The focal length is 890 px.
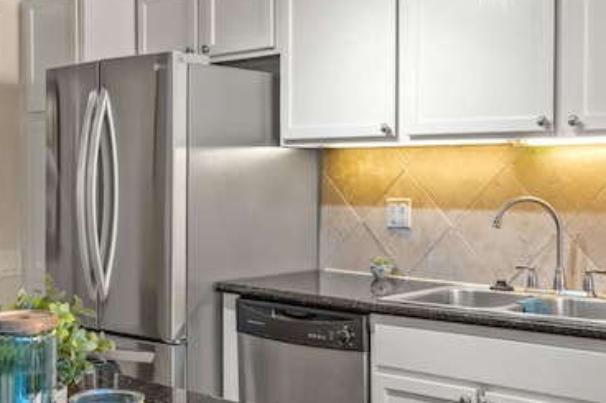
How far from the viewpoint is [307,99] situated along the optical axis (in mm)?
3471

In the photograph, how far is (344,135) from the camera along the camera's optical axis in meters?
3.34

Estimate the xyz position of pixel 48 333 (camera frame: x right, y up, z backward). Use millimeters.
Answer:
(-360, -186, -1258)

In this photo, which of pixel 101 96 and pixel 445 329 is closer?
pixel 445 329

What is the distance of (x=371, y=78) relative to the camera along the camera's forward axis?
3254 mm

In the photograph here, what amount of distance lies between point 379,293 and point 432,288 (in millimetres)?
259

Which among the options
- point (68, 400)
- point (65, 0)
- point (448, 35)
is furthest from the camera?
point (65, 0)

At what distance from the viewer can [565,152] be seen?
10.2 ft

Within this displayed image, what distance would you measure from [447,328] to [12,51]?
8.64 ft

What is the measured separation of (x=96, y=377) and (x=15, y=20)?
2836 mm

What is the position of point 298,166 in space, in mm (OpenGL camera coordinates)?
(-18, 145, -3713)

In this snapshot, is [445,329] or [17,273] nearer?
[445,329]

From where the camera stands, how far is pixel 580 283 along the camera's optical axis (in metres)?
3.10

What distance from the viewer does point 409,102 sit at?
3161 mm

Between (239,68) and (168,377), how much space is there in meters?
1.30

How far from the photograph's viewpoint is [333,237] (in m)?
3.81

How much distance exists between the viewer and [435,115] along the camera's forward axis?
3.10 metres

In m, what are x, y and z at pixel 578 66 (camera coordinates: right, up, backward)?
(0.85, 0.42, -2.75)

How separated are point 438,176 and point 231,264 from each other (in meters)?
0.87

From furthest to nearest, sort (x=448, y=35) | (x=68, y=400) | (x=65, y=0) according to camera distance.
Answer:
(x=65, y=0)
(x=448, y=35)
(x=68, y=400)

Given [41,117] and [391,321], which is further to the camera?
[41,117]

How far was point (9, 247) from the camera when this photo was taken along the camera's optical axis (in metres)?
4.29

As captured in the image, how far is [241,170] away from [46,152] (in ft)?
2.86
